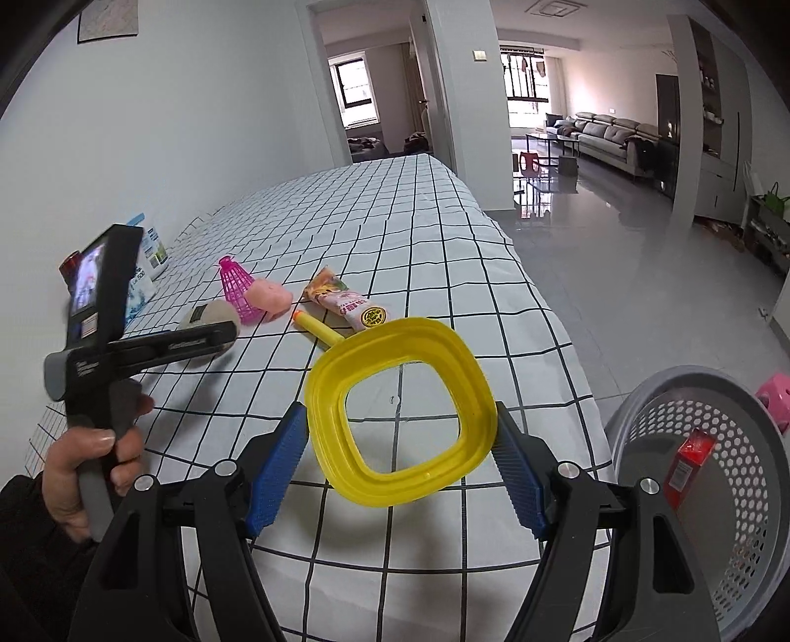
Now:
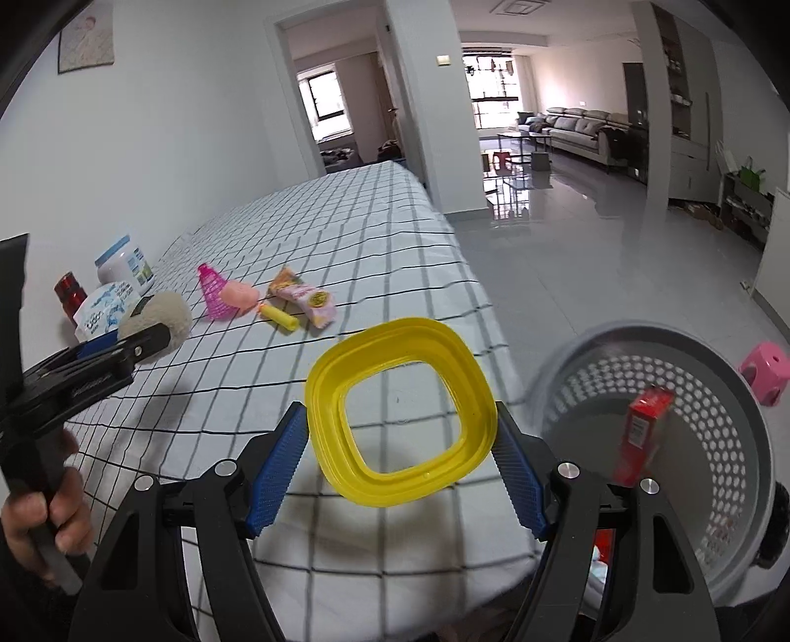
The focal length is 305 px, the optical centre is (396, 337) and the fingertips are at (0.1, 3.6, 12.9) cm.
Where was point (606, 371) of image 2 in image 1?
[660, 413]
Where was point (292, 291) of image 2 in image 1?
[338, 301]
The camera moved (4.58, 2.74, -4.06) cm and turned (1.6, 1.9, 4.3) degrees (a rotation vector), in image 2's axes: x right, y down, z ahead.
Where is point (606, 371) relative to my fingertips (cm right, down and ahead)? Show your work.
Same point in image 1: (660, 413)
Lens distortion: too large to triangulate
Depth by eye: about 25.5 cm
Right of the camera: about 21.4 cm
Down from the camera: about 3.4 cm
Offset = (right, down, depth) - fingertips = (21.4, 3.4, 25.5) - (0.1, 3.6, 12.9) = (21.3, -0.2, 12.6) cm
Is that point where the fingertips would close? no
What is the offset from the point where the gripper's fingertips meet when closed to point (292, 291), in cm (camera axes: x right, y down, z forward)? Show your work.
Same point in image 1: (338, 301)
Lens distortion: too large to triangulate
Depth by eye: about 29.6 cm
Right of the camera: about -10.6 cm
Down from the camera: about -4.7 cm
Offset = (right, down, depth) - fingertips = (-10.6, -4.7, 29.6) - (0.1, 3.6, 12.9) = (-10.7, -8.3, 16.7) cm
Is that point where the fingertips would close? no
